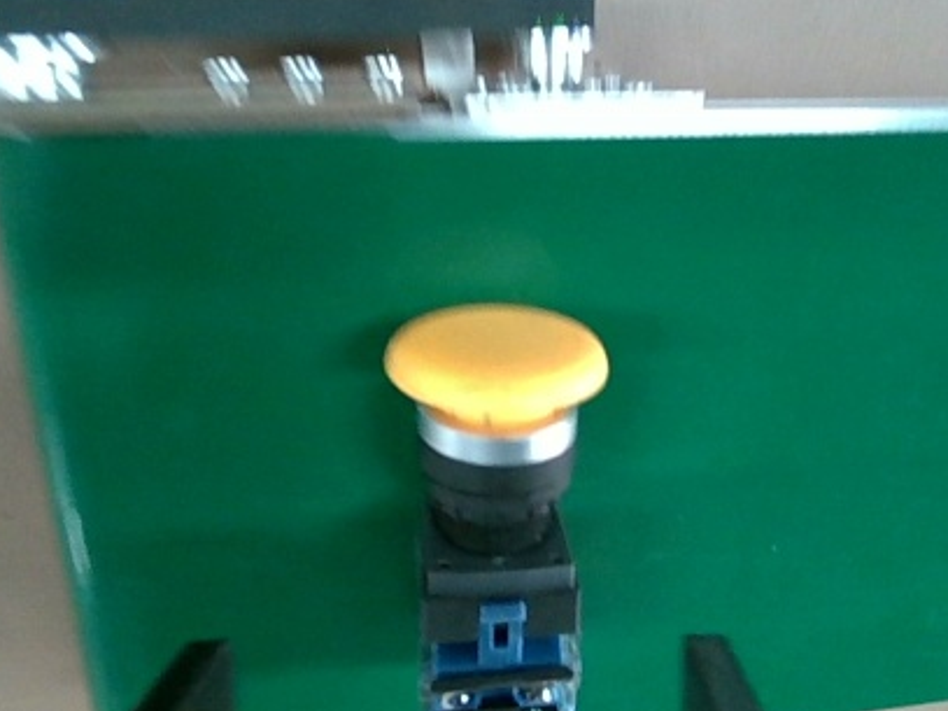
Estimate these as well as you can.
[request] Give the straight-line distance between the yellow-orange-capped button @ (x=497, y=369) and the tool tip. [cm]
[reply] 5.5 cm, roughly.
